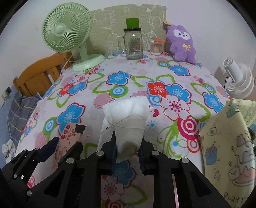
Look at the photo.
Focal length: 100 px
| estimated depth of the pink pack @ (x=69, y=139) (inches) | 5.1 |
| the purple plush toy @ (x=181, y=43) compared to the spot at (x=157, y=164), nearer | spot at (x=157, y=164) |
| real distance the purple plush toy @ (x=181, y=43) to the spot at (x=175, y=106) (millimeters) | 330 |
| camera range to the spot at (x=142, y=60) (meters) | 0.365 |
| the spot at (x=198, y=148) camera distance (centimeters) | 12.7 |
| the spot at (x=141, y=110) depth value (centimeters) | 11.2 |
